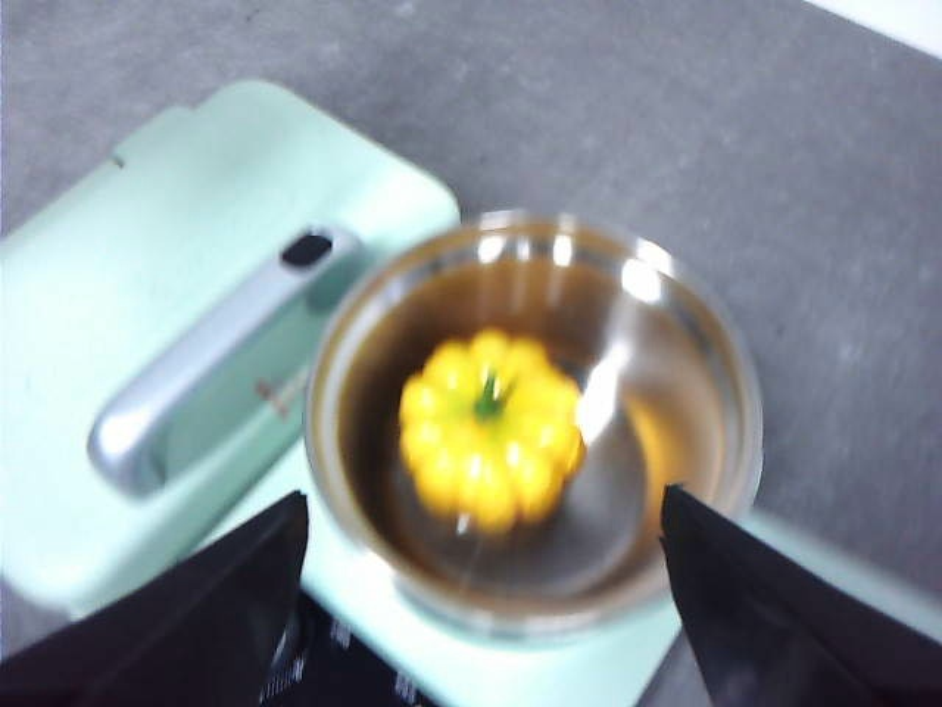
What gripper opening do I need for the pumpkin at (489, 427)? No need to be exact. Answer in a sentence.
The real-world width of the pumpkin at (489, 427) is close to 8 centimeters.
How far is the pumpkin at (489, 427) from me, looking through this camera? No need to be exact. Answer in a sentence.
The distance from the camera to the pumpkin at (489, 427) is 26 centimeters.
